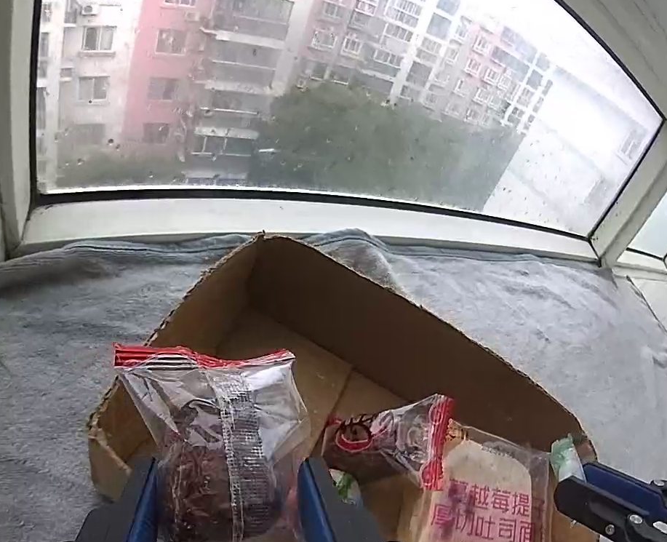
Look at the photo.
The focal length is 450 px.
Query: What distance is there between the spot at pixel 503,311 and the spot at pixel 558,420 (centimeters)? No need to be exact. Use a full sentence.
Result: The distance separating the spot at pixel 503,311 and the spot at pixel 558,420 is roughly 19 cm.
Query: Taking depth into account, what's the distance between the spot at pixel 335,458 and the spot at pixel 333,244 (centimeters)? No need to be exact. Use a full sentence.
Result: Measured in 3D, the distance from the spot at pixel 335,458 to the spot at pixel 333,244 is 20 cm.
Query: How much distance separates the camera from the spot at pixel 503,311 (centimeters)? No need to be exact. Use a full sentence.
Result: Looking through the camera, the spot at pixel 503,311 is about 44 cm away.
Query: In this picture, how far from the camera is the spot at pixel 399,169 (centimeters)? No need to be exact. Use a full sentence.
Result: From where the picture was taken, the spot at pixel 399,169 is about 44 cm away.
Query: Which one is more in the foreground, the spot at pixel 417,417 or the spot at pixel 333,244? Use a full sentence.
Result: Between the spot at pixel 417,417 and the spot at pixel 333,244, the lens is nearest to the spot at pixel 417,417.
Query: What distance separates the spot at pixel 417,417 from the spot at pixel 518,183 (centimeters)? No need to be exact. Use a full sentence.
Result: Between the spot at pixel 417,417 and the spot at pixel 518,183, the distance is 43 cm.
